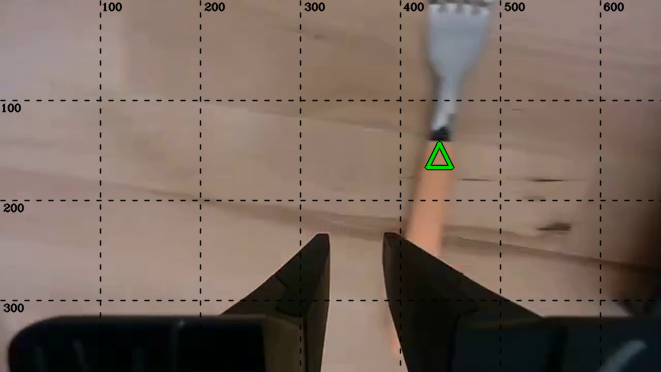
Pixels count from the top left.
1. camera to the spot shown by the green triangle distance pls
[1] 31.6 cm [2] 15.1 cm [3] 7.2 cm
2
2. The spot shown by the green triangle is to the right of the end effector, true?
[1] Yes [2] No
1
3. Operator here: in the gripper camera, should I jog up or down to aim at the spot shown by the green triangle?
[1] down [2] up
2
